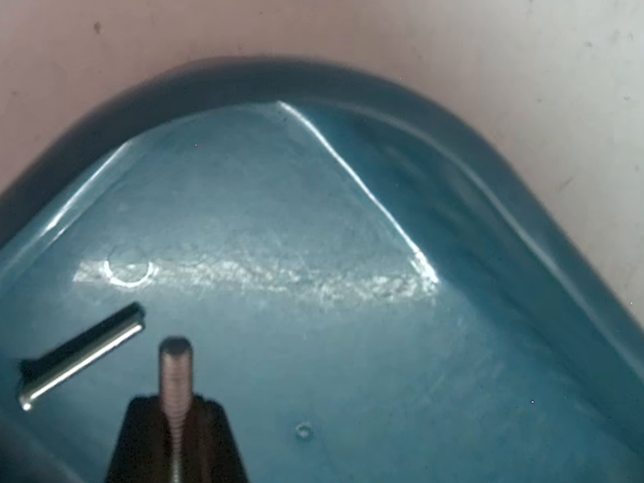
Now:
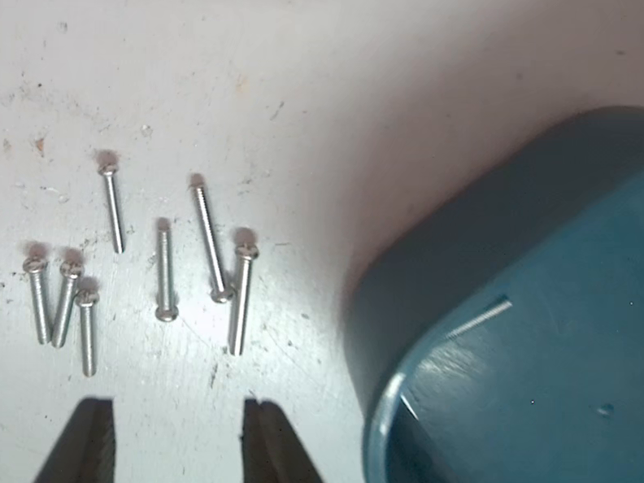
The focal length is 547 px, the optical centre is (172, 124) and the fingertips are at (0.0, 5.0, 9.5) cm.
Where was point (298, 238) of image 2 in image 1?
out of view
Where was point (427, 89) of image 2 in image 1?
out of view
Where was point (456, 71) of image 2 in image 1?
[8, 33]
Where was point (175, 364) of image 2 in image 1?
out of view
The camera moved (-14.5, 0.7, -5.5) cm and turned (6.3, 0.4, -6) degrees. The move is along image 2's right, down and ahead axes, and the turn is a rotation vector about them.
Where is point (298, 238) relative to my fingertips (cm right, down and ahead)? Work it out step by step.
Same point in image 1: out of view, so can't triangulate
Depth by eye ≈ 21.0 cm
Right of the camera ≈ 4.8 cm
Down from the camera ≈ 4.1 cm
Offset = (right, down, depth) − fingertips = (4.8, 4.1, 21.0) − (0.0, 5.0, 9.5) = (4.8, -0.9, 11.5) cm
Would the fingertips close on that exact spot? no
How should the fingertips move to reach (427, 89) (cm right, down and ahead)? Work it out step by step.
Same point in image 1: out of view, so can't triangulate
Depth by eye ≈ 19.9 cm
Right of the camera = (x − centre x) × depth ÷ focal length = (427 − 172) × 19.9 ÷ 547 = 9.3 cm
Down from the camera = (y − centre y) × depth ÷ focal length = (89 − 124) × 19.9 ÷ 547 = -1.3 cm
Offset = (right, down, depth) − fingertips = (9.3, -1.3, 19.9) − (0.0, 5.0, 9.5) = (9.3, -6.3, 10.4) cm
Would the fingertips close on that exact spot? no
